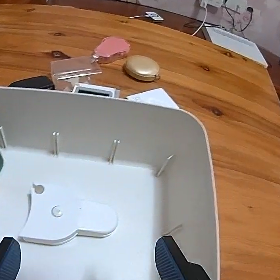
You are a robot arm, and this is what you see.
What's the depth of the wooden table located at column 238, row 134 in this frame? No need to be exact.
0.35 metres
depth of the white plastic bin located at column 201, row 150
No need to be exact.
0.20 metres
Quick check: how far is the wooden table located at column 238, row 134 from the white plastic bin located at column 201, row 150? No need to be exact.
0.18 metres
How far away from the viewer does the spot at pixel column 119, row 232 sit? No need to be exact.
0.22 metres
Distance from the gold compact located at column 141, row 67 to the spot at pixel column 183, row 216? No need to be exact.
0.23 metres
Along the viewing direction, how far away is the gold compact located at column 141, row 67? No need to be exact.
0.35 metres
dist the spot at pixel column 76, row 181 to the spot at pixel column 140, row 15? No need to be exact.
1.16 metres
Could you estimate how far the spot at pixel column 140, row 15 is from the camera? No need to be exact.
1.17 metres
